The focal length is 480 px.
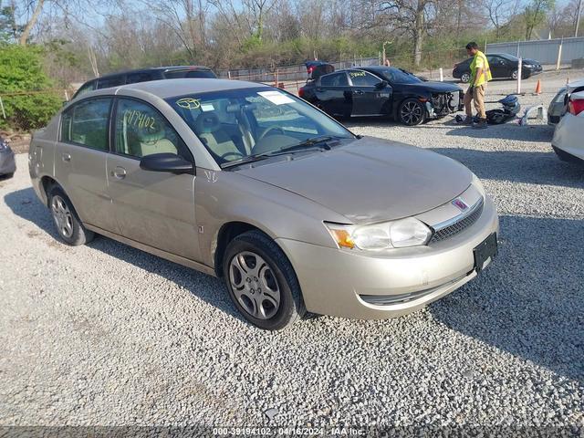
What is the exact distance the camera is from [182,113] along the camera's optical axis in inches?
144

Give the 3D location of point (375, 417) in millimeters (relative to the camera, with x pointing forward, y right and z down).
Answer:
(2451, 428, 1018)

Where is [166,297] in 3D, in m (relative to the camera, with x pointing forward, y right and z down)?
(3.89, -1.02, 0.63)

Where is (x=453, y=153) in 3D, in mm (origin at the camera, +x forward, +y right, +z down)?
(8078, 2738, -1103)

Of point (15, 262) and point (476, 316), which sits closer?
point (476, 316)

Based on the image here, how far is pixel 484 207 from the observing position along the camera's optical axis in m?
3.33

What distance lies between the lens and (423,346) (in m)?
2.98

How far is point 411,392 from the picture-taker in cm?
260

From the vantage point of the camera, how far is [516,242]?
434 centimetres

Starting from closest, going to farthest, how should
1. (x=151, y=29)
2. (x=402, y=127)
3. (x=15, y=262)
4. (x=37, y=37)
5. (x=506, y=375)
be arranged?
(x=506, y=375)
(x=15, y=262)
(x=402, y=127)
(x=37, y=37)
(x=151, y=29)

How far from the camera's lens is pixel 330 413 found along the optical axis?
2.50 meters

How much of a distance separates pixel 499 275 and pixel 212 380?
2.35 metres

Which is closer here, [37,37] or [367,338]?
[367,338]

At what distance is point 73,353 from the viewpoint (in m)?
3.23

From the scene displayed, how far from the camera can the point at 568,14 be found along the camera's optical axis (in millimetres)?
56125

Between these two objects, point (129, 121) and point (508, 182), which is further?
point (508, 182)

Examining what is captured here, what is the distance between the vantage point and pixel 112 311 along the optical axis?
3744mm

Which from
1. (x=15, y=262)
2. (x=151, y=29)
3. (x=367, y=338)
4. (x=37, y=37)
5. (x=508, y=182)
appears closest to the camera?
(x=367, y=338)

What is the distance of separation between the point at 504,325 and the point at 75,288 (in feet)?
11.3

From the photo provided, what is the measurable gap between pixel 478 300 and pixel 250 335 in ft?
5.36

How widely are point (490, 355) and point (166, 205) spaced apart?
2438 millimetres

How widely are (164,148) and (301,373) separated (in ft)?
6.49

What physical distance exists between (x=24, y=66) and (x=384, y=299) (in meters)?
16.0
